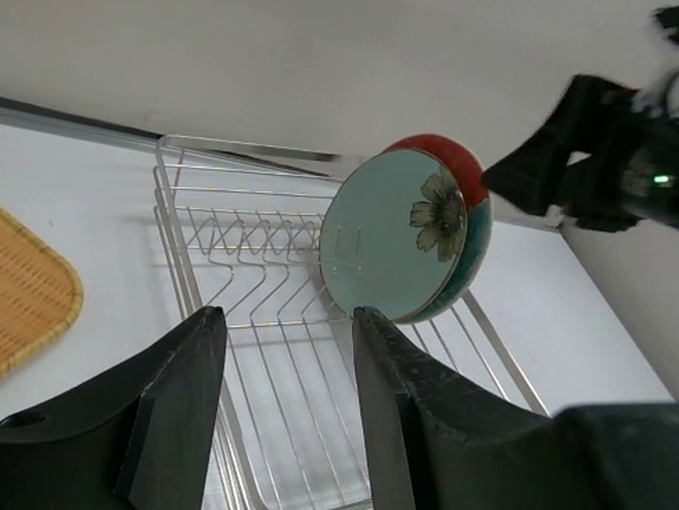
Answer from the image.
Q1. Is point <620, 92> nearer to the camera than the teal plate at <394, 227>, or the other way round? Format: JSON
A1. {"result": "point <620, 92>"}

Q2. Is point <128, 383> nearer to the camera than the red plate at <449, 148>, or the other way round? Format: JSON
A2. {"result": "point <128, 383>"}

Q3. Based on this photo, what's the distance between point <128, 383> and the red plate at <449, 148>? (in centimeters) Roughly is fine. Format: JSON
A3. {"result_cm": 53}

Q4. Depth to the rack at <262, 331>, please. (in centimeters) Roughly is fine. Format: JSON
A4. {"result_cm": 58}

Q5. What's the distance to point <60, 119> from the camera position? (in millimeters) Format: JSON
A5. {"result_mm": 654}

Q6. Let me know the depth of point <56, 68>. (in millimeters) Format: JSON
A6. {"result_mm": 619}

